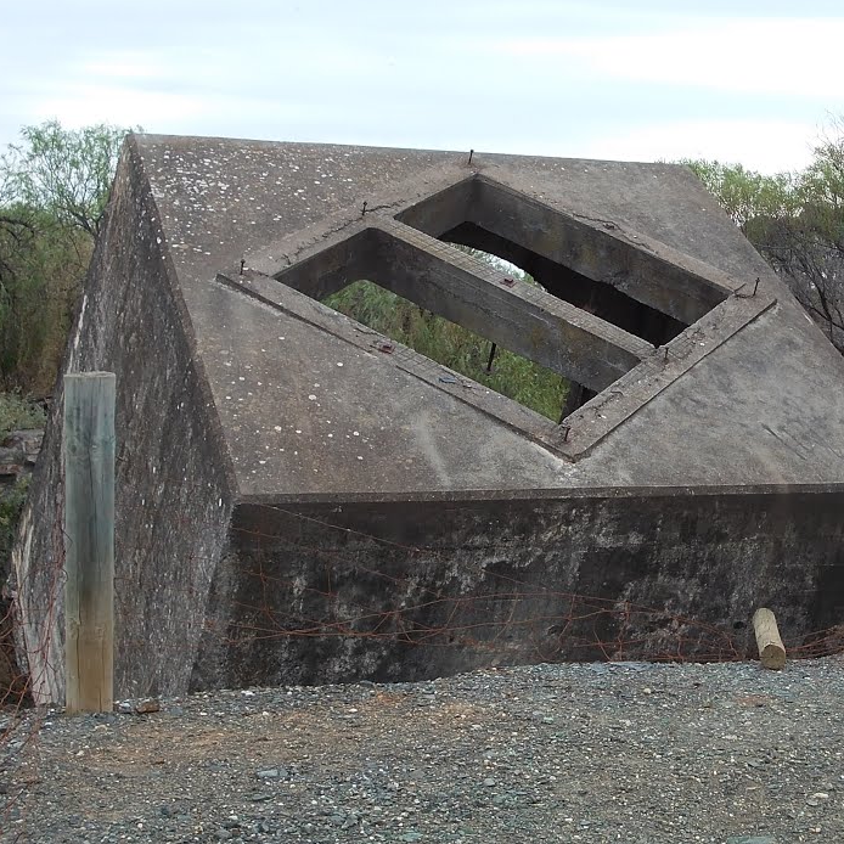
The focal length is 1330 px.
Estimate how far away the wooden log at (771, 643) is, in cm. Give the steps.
Edge pixels: (762, 607), (775, 670)
Real size: about 25.3 cm
Size in pixels = sqrt((775 - 762)^2 + (670 - 607)^2) = 64 px
Distance = focal length * real size / size in pixels = 1330 * 25.3 / 64 = 525.8 cm
